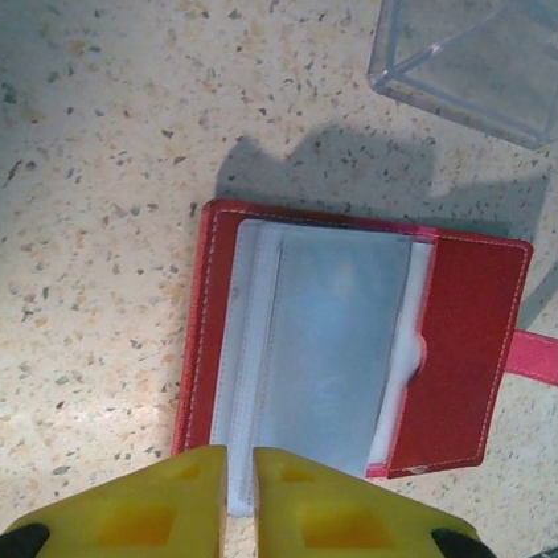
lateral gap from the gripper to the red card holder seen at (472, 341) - 9.8 cm right.
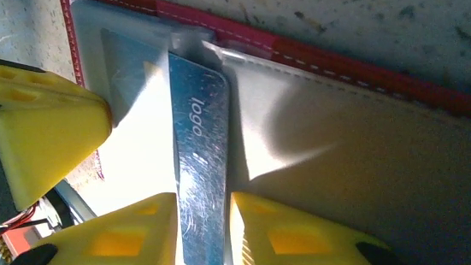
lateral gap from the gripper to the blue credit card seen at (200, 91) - 0.1 cm left.
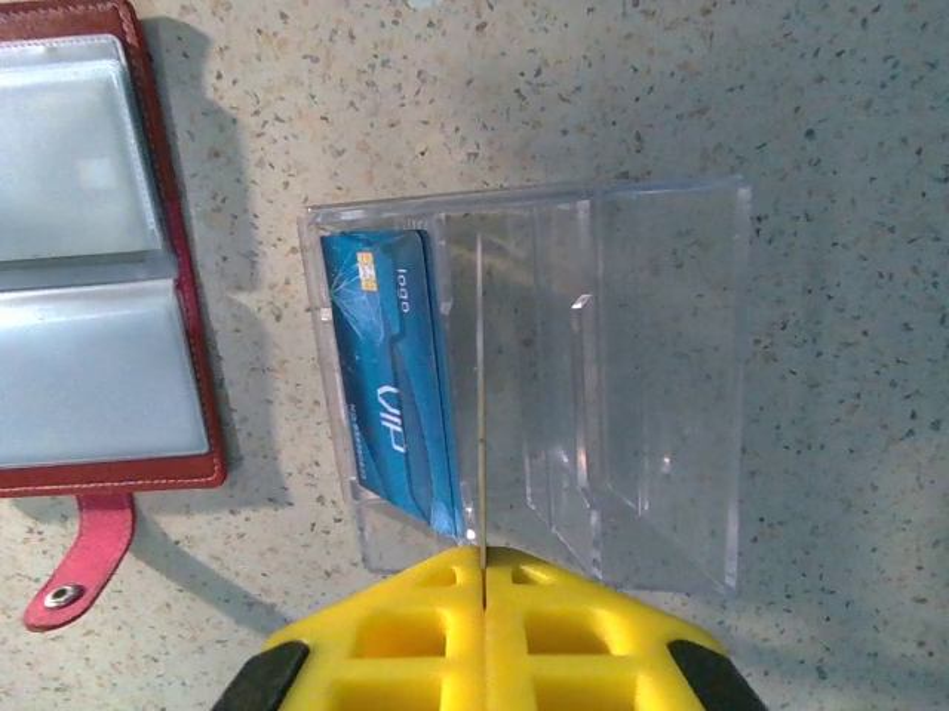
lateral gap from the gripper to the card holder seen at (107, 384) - 12.8 cm left.
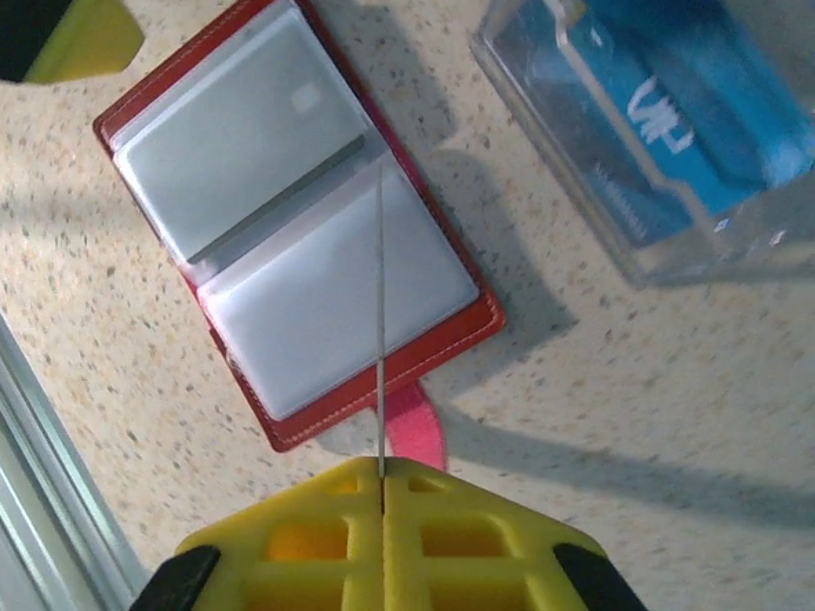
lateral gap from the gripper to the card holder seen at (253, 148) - 4.8 cm left.
